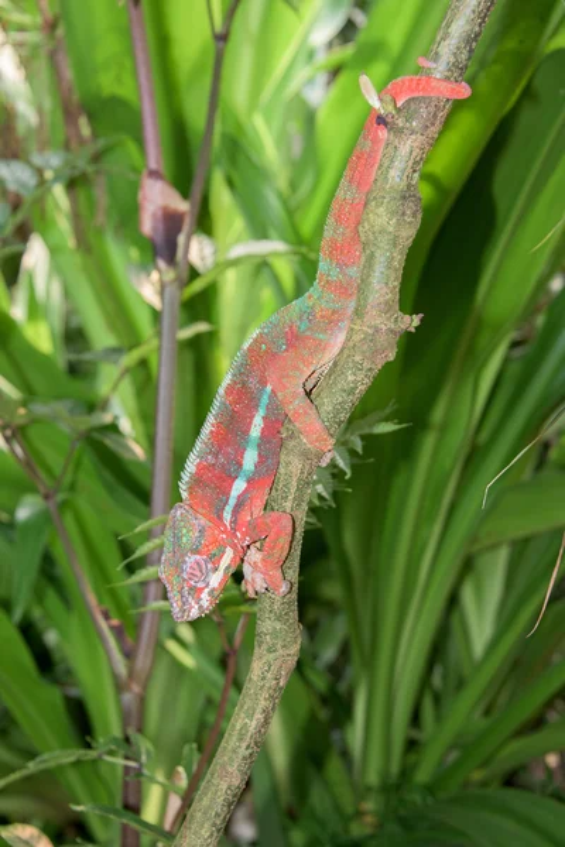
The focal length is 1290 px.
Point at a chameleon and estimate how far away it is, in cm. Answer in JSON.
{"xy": [274, 398], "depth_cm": 69.4}
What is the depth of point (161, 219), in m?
0.757
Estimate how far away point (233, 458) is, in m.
0.709
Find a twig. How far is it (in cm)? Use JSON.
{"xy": [216, 722], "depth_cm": 66.6}
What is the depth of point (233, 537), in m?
0.718
